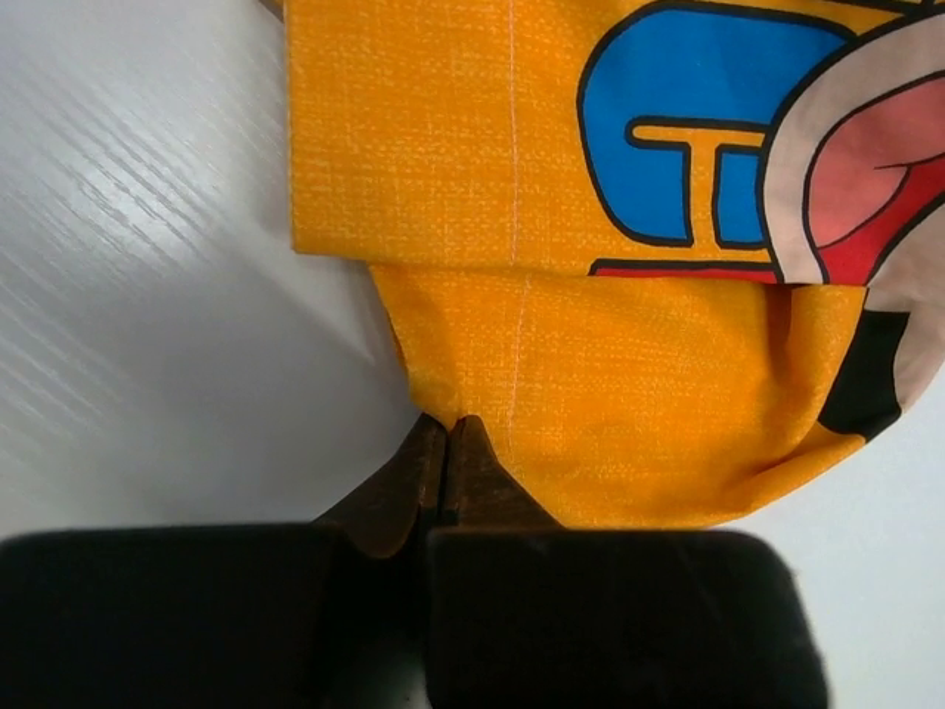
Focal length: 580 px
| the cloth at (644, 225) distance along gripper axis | 4 cm |
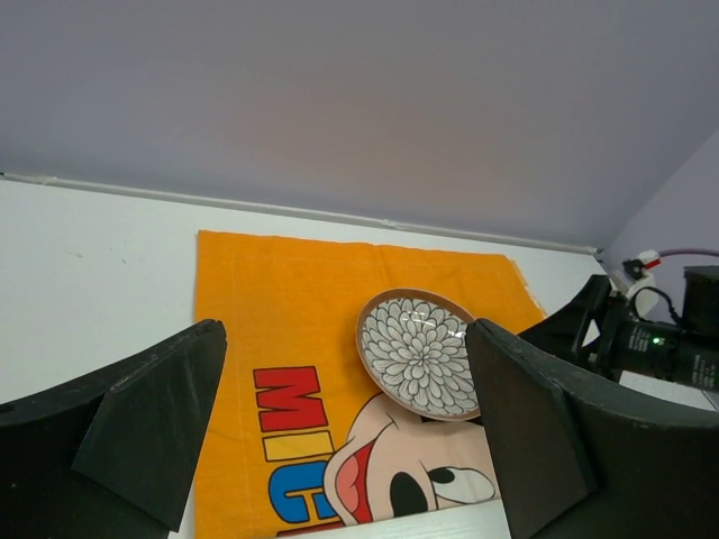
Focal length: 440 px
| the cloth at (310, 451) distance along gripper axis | 6 cm |
